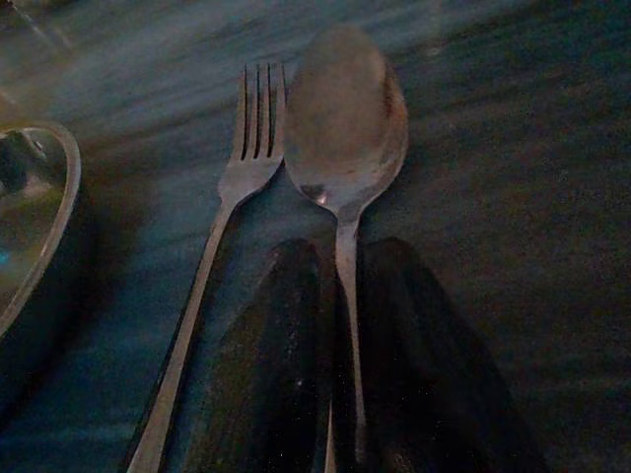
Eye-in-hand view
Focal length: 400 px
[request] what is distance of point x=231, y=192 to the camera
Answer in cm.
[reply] Estimated at 12.2 centimetres.
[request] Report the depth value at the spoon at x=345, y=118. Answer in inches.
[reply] I'd say 4.8 inches.
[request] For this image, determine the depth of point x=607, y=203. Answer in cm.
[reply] Maybe 8.9 centimetres.
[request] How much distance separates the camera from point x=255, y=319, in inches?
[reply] Maybe 2.8 inches.
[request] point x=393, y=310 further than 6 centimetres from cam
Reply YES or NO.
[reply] YES
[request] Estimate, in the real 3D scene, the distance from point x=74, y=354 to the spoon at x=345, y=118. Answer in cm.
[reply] They're about 10.5 centimetres apart.
